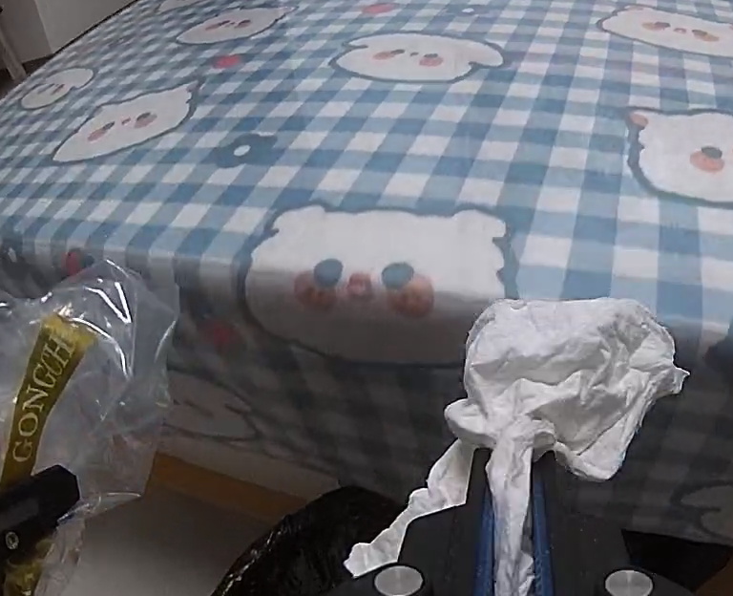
(1) Given the bench at <506, 105> and the crumpled white tissue at <571, 361>, return the one closer to the camera. Answer in a sentence.
Solution: Between the bench at <506, 105> and the crumpled white tissue at <571, 361>, the one closer to the camera is the crumpled white tissue.
(2) Which has the larger depth value, the point at <363, 6> or the point at <642, 287>? Answer in a sentence.
Solution: Depth comparison of the point at <363, 6> and the point at <642, 287>: the farther is the point at <363, 6>.
(3) Tell me the distance from the viewpoint to the point at <461, 292>. Answer in a sentence.
Solution: The distance from the camera to the point at <461, 292> comes out to 18.3 cm.
(4) Distance of the point at <721, 91> from the lens? Answer in a sentence.
Solution: The distance between the lens and the point at <721, 91> is 25.0 cm.
(5) What is the distance between the camera and the point at <105, 140>? Answer in a sentence.
Solution: The point at <105, 140> lies at roughly 32.7 cm from the camera.
(6) Say whether the point at <256, 305> is located less than 10 cm from the camera that shot this. Return a boolean.
Solution: False
(7) how far away is the point at <229, 453> from the camera in this shot
Answer in a sentence.
Solution: From the lens, the point at <229, 453> is about 36.1 cm away.
(8) how far between the point at <363, 6> and the bench at <506, 105>
Answer in a sentence.
Solution: As the crow flies, the point at <363, 6> to the bench at <506, 105> is 21.3 cm.
